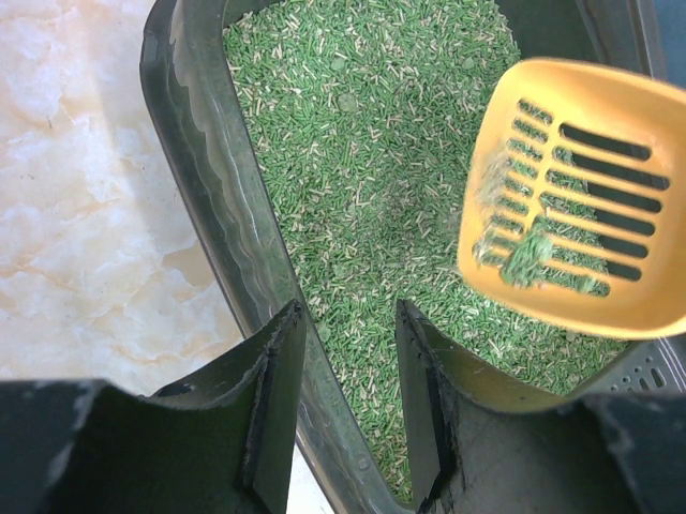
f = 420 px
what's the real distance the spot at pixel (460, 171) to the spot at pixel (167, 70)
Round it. 7 inches
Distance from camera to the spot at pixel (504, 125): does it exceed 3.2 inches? yes
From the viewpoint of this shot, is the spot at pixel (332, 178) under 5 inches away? no
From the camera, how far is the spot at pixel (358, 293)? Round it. 10 inches
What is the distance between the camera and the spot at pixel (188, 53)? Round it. 6 inches
